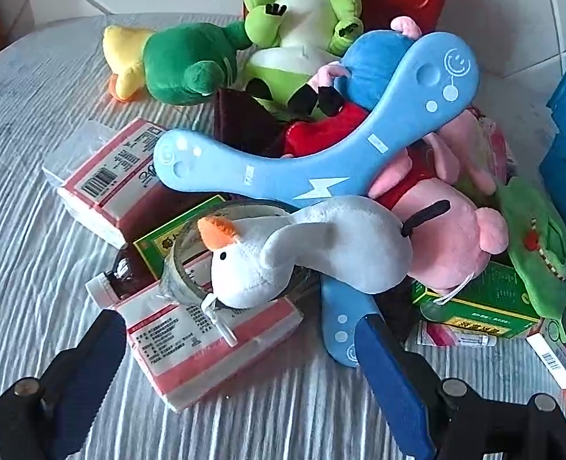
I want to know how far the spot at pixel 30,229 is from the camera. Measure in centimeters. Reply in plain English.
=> Roughly 29.3 cm.
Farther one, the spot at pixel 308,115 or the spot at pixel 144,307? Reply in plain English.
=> The more distant is the spot at pixel 308,115.
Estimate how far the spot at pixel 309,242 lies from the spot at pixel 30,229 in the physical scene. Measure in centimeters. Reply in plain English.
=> The distance is about 29.0 cm.
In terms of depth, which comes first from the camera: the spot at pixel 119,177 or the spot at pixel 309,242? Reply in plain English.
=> Should be the spot at pixel 309,242.
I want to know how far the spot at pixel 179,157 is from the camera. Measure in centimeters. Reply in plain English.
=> It's roughly 27.4 cm from the lens.
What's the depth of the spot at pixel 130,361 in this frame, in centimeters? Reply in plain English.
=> I'd say 25.4 cm.
